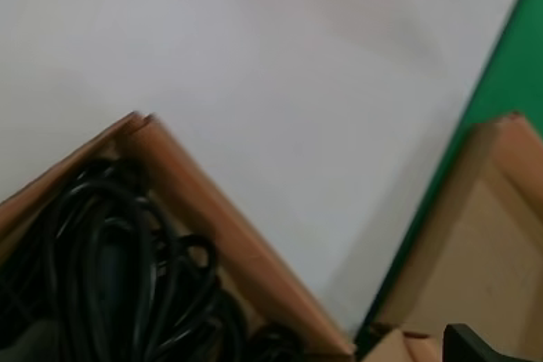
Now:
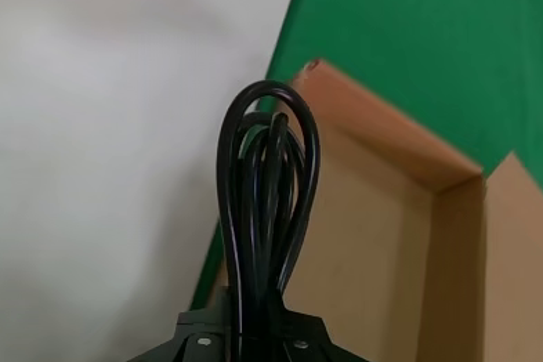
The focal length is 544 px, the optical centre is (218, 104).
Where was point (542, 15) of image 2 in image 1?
out of view
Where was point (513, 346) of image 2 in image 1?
out of view
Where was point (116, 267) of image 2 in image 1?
[341, 226]
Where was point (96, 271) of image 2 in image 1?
[328, 224]
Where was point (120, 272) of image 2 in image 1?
[343, 231]
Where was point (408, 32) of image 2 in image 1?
out of view
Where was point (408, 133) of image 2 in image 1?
out of view
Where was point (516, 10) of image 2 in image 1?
out of view
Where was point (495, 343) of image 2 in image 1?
out of view
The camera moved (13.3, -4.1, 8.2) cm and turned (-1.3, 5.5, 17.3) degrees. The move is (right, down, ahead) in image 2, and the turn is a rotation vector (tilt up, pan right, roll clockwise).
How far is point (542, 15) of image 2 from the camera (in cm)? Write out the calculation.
Match in image 1: out of view, so can't triangulate
Depth by eye: about 72.9 cm
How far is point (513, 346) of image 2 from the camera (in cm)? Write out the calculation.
Match in image 1: out of view, so can't triangulate
Depth by eye: about 39.4 cm
